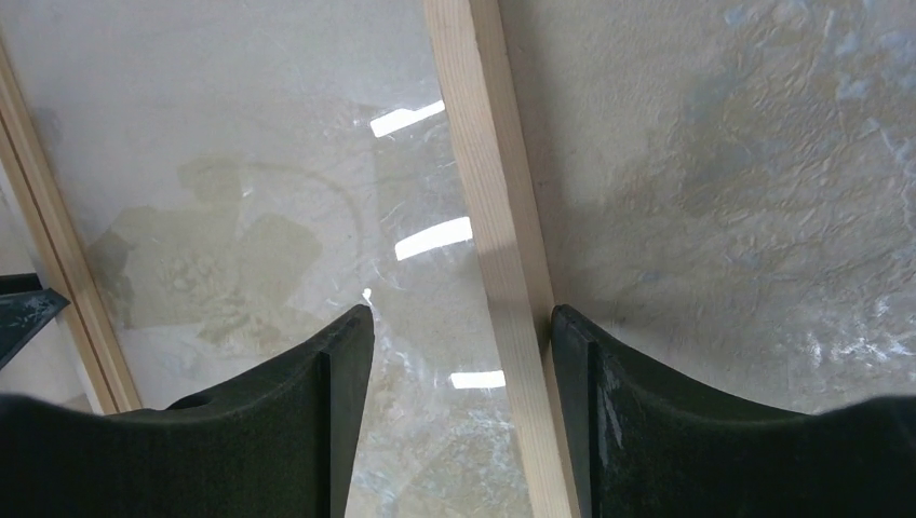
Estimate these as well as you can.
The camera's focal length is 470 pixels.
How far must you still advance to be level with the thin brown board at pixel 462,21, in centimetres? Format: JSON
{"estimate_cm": 5.3}

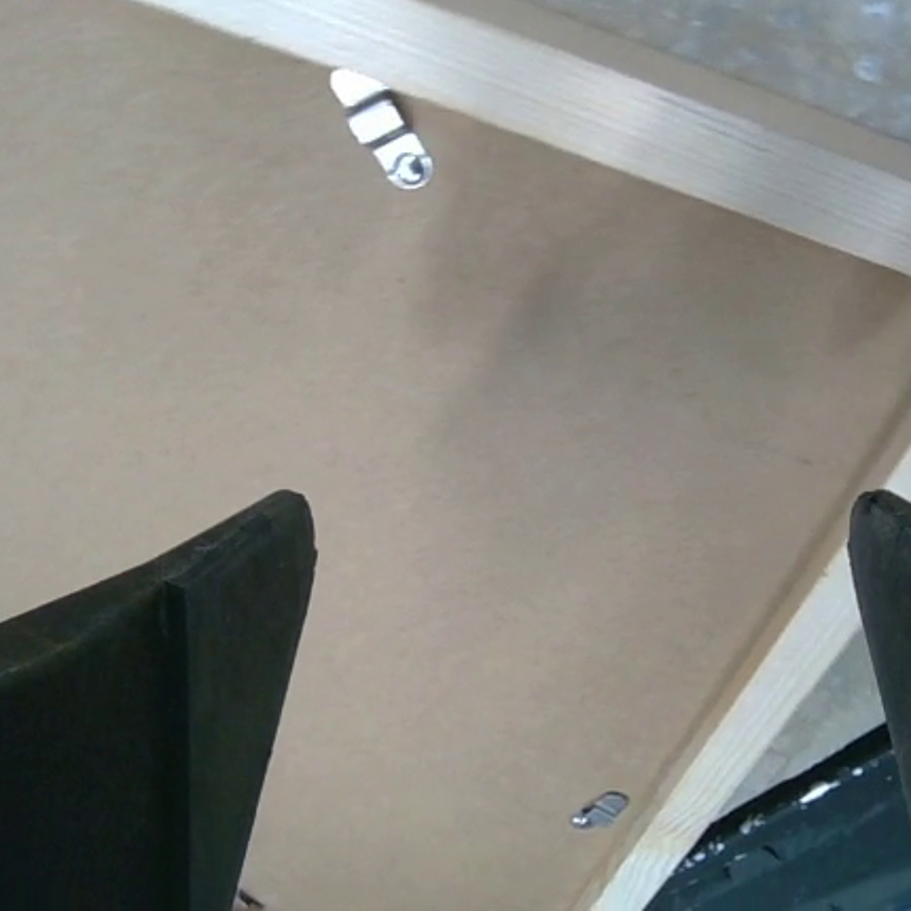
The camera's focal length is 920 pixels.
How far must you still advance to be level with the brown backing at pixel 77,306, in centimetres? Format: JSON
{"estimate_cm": 5.1}

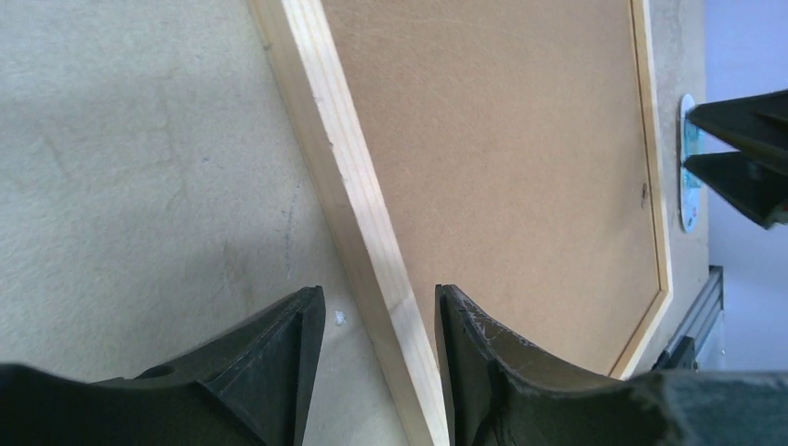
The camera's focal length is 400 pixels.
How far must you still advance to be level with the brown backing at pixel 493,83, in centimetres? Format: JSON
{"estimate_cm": 12.7}

